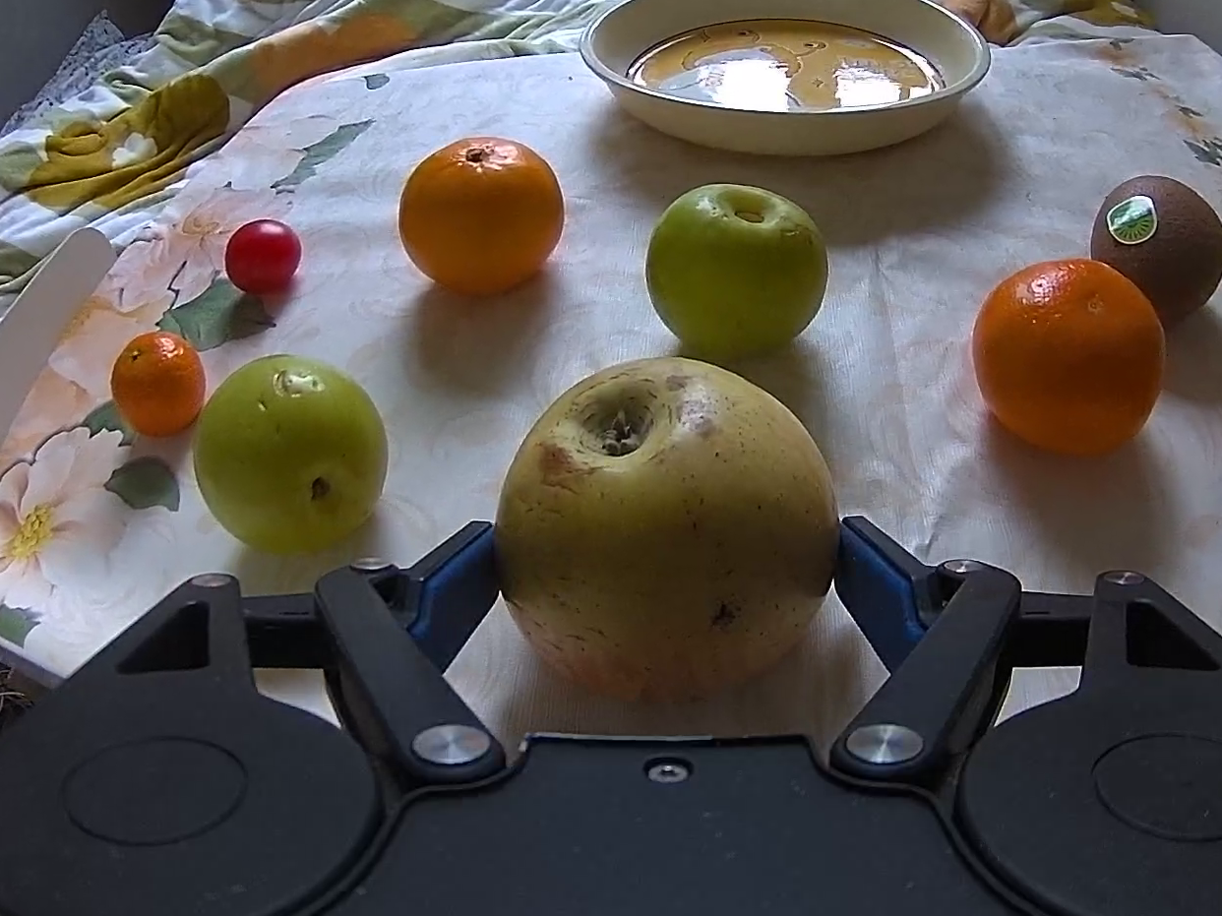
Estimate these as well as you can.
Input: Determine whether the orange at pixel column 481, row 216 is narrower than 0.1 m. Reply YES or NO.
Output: YES
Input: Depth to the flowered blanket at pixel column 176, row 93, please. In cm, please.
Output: about 77.2 cm
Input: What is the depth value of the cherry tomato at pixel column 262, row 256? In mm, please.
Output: about 246 mm
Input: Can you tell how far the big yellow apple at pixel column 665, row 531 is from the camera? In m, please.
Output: about 0.113 m
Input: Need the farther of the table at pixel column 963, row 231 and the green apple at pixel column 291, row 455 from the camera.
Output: the table
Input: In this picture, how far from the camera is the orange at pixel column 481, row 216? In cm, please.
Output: about 21.7 cm
